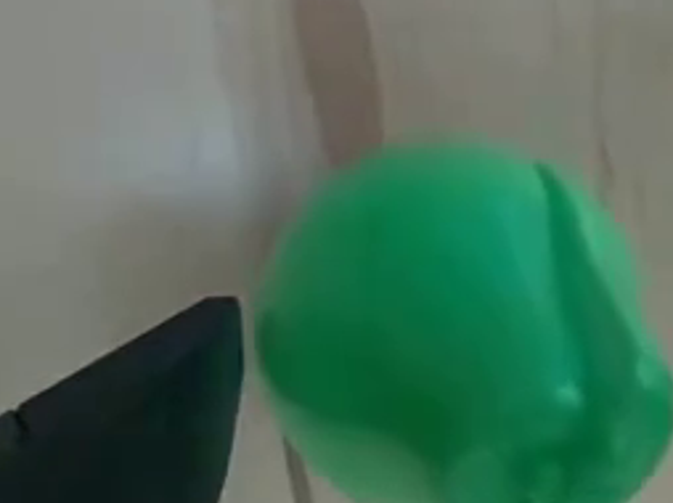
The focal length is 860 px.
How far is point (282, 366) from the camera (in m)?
0.11
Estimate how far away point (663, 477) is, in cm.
15.6
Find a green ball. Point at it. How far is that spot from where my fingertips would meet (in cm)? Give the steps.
Where the fingertips would meet: pixel (521, 340), depth ~ 10.9 cm
Green ball: pixel (467, 374), depth ~ 9.4 cm
Ahead = object depth - fingertip depth = 9.4 - 10.9 = -1.5 cm
Right of the fingertips ~ -0.7 cm
Down from the fingertips ~ 0.1 cm
Distance = sqrt(ahead**2 + right**2 + down**2) = sqrt((-1.5)**2 + (-0.7)**2 + 0.1**2) = 1.7 cm
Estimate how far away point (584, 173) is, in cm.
14.8
